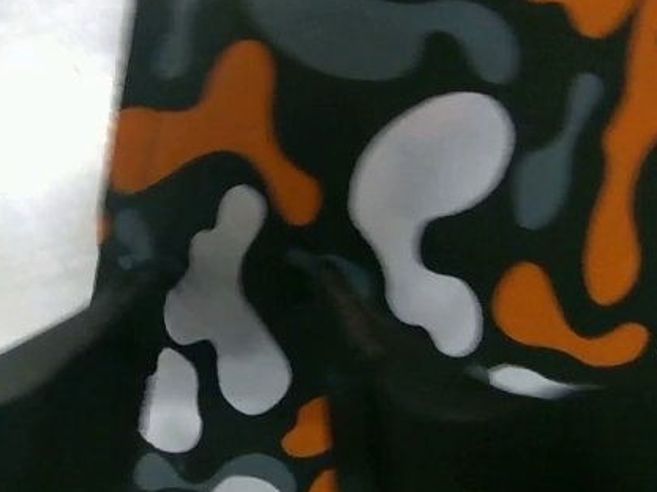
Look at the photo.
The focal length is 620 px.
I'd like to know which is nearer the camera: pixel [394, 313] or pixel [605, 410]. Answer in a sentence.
Pixel [605, 410] sits closer.

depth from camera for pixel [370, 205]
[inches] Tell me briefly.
Close to 5.5 inches.

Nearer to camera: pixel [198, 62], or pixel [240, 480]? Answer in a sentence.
That would be pixel [198, 62].

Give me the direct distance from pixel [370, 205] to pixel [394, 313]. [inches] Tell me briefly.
About 1.0 inches, straight-line.

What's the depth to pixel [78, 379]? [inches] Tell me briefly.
Somewhere near 3.1 inches.

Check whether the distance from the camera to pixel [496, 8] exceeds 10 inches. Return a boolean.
false

